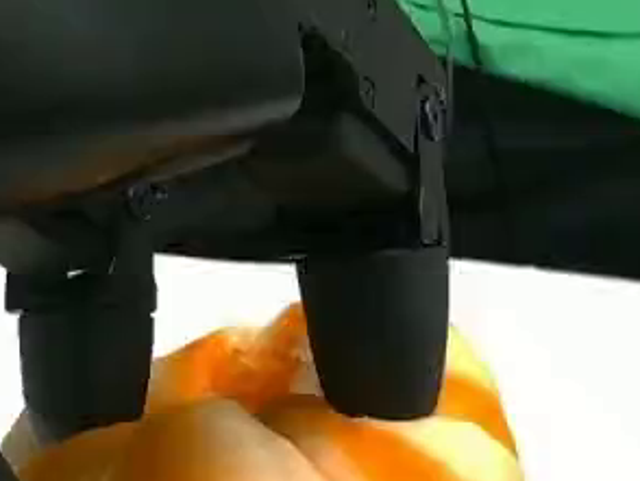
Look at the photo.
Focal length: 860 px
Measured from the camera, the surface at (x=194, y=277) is 44.8 cm away.
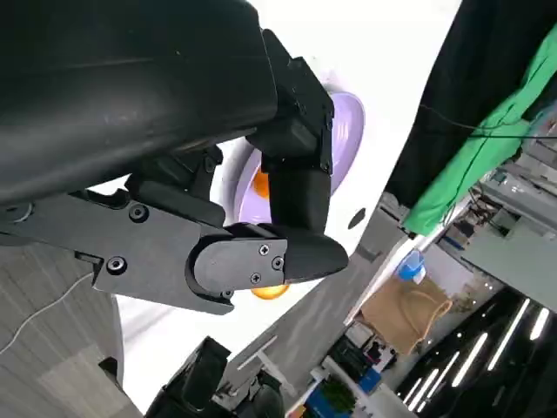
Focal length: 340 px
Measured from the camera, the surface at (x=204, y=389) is 25.4 cm away.
